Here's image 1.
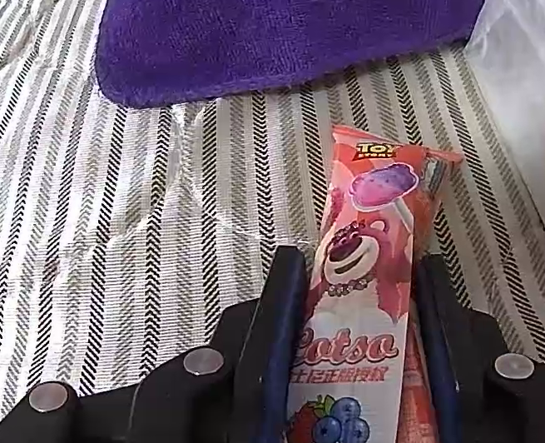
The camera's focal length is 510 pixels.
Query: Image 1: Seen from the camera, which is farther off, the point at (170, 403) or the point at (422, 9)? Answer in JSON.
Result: {"answer": "point at (422, 9)"}
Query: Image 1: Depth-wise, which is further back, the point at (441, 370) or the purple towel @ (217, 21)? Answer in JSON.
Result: {"answer": "purple towel @ (217, 21)"}
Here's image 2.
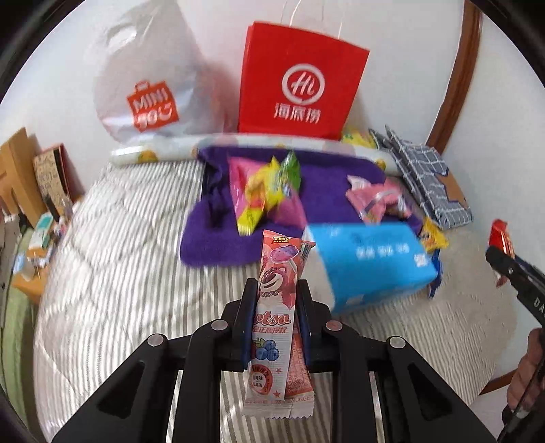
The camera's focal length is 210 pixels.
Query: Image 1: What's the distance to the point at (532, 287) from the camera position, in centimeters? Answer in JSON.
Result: {"answer_cm": 12.2}
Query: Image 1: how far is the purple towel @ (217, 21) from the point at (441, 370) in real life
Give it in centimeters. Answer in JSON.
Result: {"answer_cm": 11.5}
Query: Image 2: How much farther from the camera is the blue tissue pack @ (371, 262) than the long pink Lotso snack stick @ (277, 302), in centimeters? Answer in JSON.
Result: {"answer_cm": 8.8}
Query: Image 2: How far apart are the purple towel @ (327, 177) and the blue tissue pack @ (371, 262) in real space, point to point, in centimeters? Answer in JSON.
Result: {"answer_cm": 22.8}
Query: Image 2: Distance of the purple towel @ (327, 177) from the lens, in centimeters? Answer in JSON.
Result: {"answer_cm": 37.1}
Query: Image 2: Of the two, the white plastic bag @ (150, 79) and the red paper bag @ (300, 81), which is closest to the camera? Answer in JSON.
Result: {"answer": "white plastic bag"}
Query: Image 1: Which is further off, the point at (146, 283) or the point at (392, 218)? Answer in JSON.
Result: {"answer": "point at (146, 283)"}
